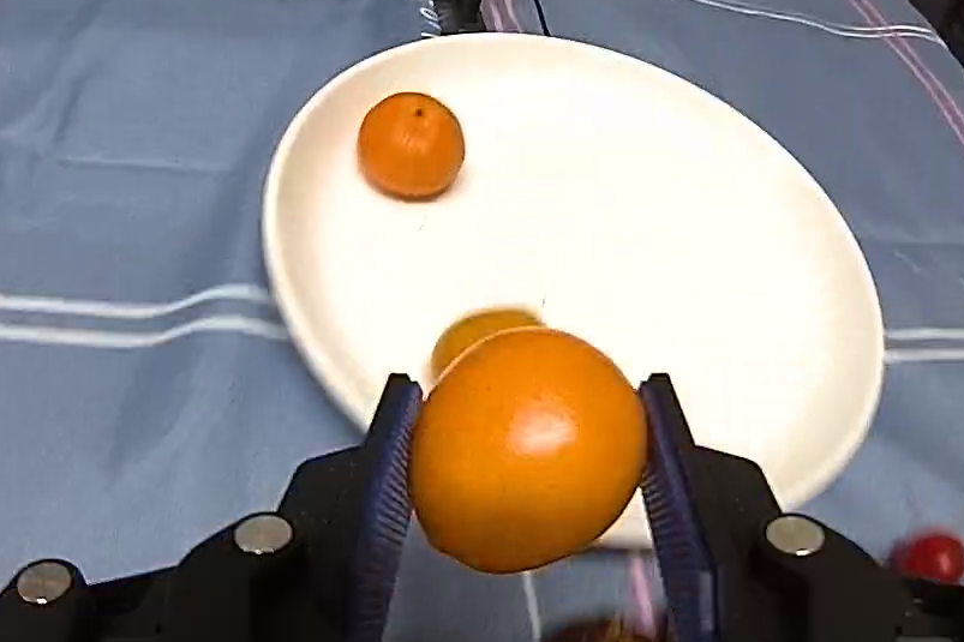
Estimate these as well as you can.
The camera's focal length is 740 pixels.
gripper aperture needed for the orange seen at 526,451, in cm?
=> Approximately 3.4 cm
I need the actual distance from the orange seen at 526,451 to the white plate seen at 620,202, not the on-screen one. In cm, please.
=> Approximately 25.4 cm
